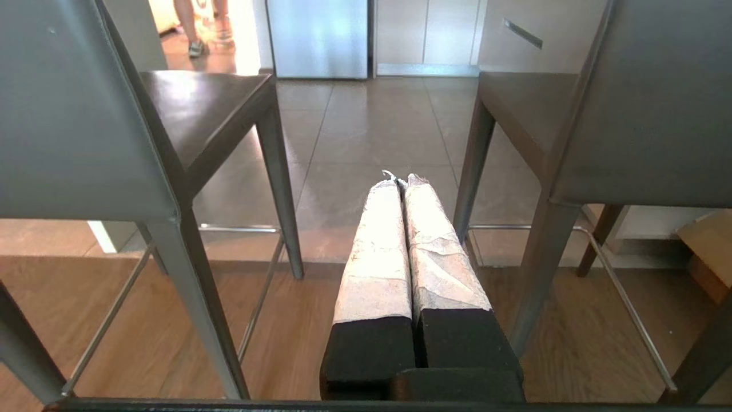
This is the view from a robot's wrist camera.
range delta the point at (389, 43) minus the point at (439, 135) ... 619 millimetres
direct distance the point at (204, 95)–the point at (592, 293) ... 1039 millimetres
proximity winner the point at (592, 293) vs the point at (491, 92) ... The point at (491, 92)
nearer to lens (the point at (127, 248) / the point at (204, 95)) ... The point at (204, 95)
